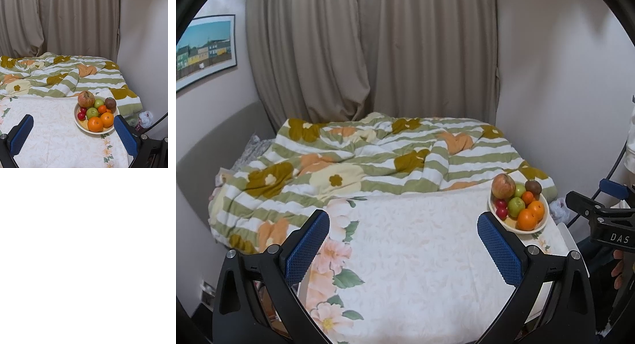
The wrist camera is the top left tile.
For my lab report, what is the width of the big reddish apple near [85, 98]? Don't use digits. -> Seven centimetres
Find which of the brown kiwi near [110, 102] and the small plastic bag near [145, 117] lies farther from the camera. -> The small plastic bag
